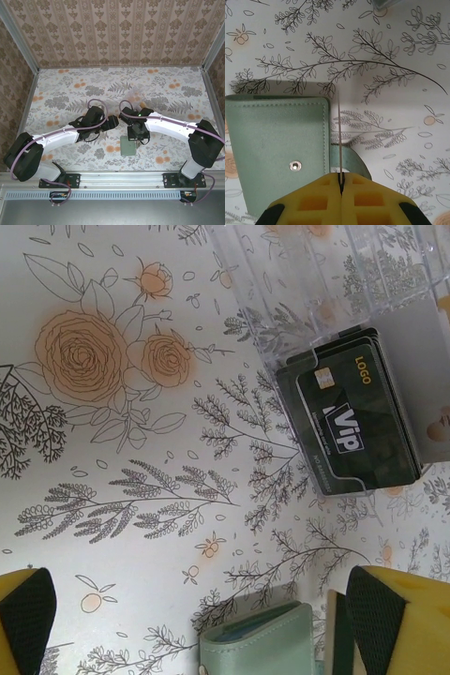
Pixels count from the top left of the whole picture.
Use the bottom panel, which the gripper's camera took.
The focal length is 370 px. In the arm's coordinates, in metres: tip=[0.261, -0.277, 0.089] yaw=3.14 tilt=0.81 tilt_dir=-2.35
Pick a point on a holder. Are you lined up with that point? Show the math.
Holder: pixel (261, 645)
Spot straight below the gripper: (93, 546)
Gap right in the picture ≈ 0.079 m
Gap up in the picture ≈ -0.055 m
Picture right, in the arm's axes = (cos(yaw), sin(yaw)) = (cos(3.14), sin(3.14)) = (-1.000, 0.002)
Picture up, in the arm's axes = (-sin(yaw), cos(yaw)) = (-0.002, -1.000)
Move = gap right × picture right + gap up × picture up = 0.079 × (-1.000, 0.002) + (-0.055) × (-0.002, -1.000) = (-0.079, 0.055) m
Goal = tip + move = (0.261, -0.277) + (-0.079, 0.055) = (0.182, -0.222) m
Distance to move = √((-0.079)² + 0.055²) = 0.096 m
Lined up (within 0.02 m)? 0.096 ≥ 0.02, so no
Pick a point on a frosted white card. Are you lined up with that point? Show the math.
Frosted white card: pixel (445, 417)
Spot straight below the gripper: (93, 546)
Gap right in the picture ≈ 0.175 m
Gap up in the picture ≈ 0.060 m
Picture right, in the arm's axes = (cos(yaw), sin(yaw)) = (cos(3.14), sin(3.14)) = (-1.000, 0.002)
Picture up, in the arm's axes = (-sin(yaw), cos(yaw)) = (-0.002, -1.000)
Move = gap right × picture right + gap up × picture up = 0.175 × (-1.000, 0.002) + 0.060 × (-0.002, -1.000) = (-0.175, -0.060) m
Goal = tip + move = (0.261, -0.277) + (-0.175, -0.060) = (0.086, -0.337) m
Distance to move = √((-0.175)² + (-0.060)²) = 0.185 m
Lined up (within 0.02 m)? 0.185 ≥ 0.02, so no
